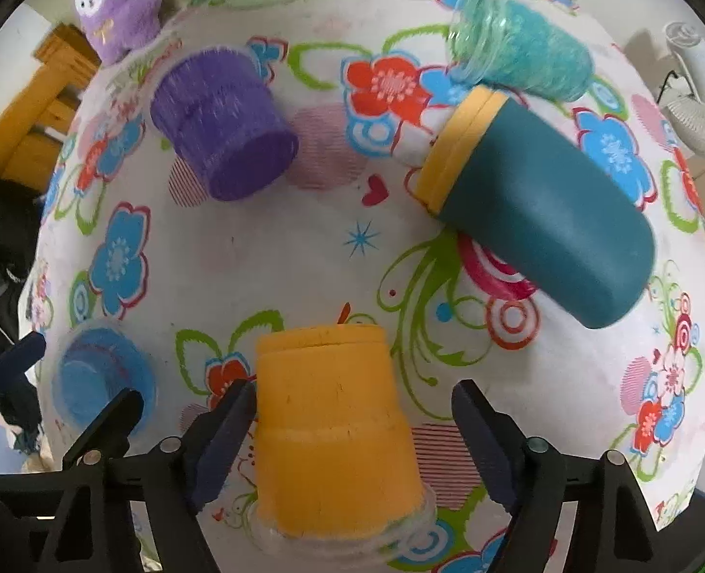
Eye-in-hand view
Q1. Any idea how far the orange cup at (329, 433) is from the purple cup at (223, 133)?
[A] 0.20 meters
[B] 0.13 meters
[C] 0.08 meters
A1. B

Q2. Compute the norm of the vector from pixel (340, 120) to pixel (127, 201).
[A] 0.34 meters
[B] 0.18 meters
A2. B

Q3. Distance of the purple cup at (223, 133) from the lens?
[A] 0.11 meters
[B] 0.05 meters
[C] 0.04 meters
[D] 0.08 meters
A3. A

Q4. What's the distance between pixel (166, 307) and pixel (445, 256)?
[A] 0.12 meters
[B] 0.08 meters
[C] 0.17 meters
A4. C

